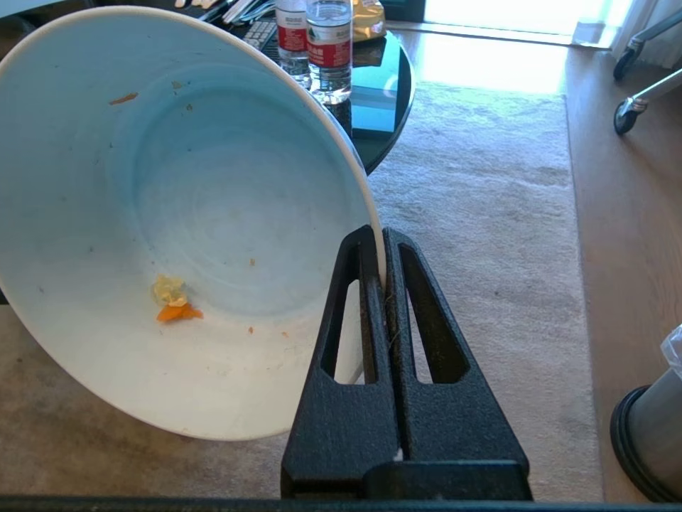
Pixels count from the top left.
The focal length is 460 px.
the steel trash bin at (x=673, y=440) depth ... 26.4 in
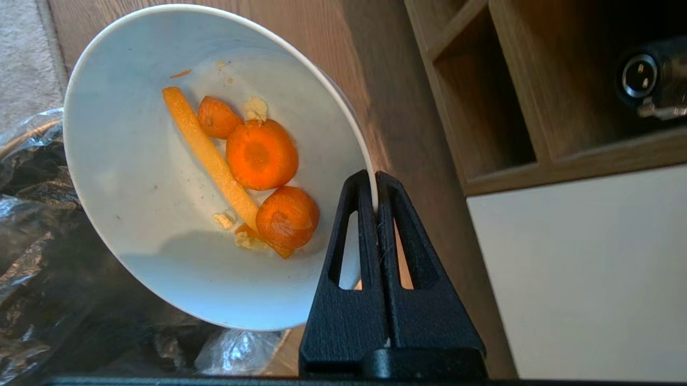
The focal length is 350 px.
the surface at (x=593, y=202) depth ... 10.9 in
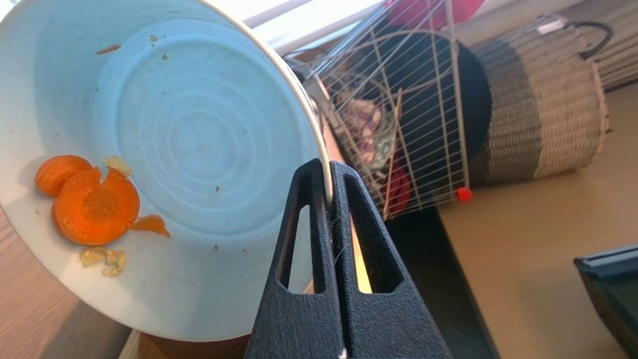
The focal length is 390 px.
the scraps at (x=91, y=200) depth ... 6.4 in
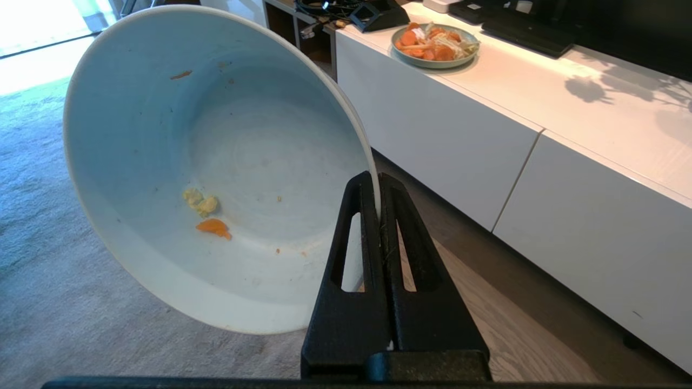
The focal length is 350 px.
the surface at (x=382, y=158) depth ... 46.5 in
